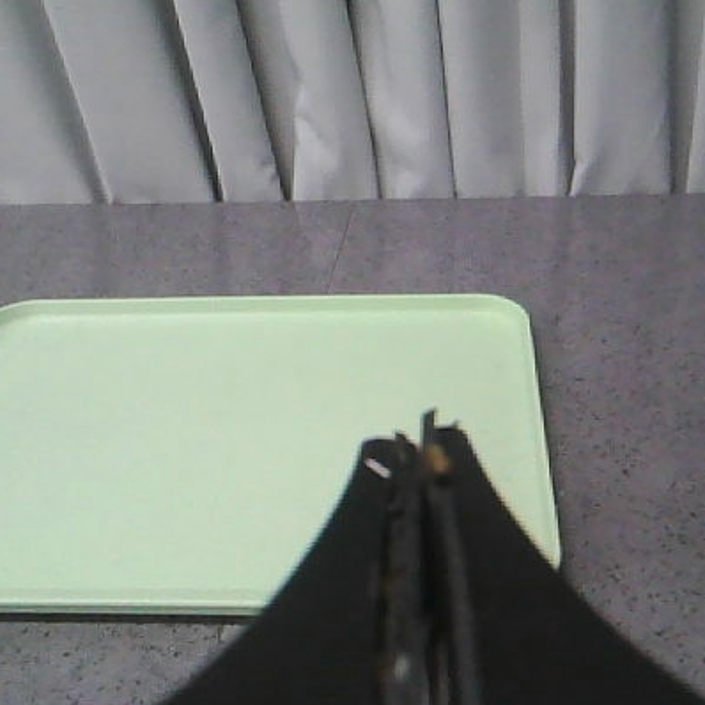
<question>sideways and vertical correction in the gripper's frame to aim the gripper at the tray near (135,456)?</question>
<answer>Left 148 millimeters / down 192 millimeters</answer>
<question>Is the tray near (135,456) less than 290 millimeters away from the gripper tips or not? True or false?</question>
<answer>False</answer>
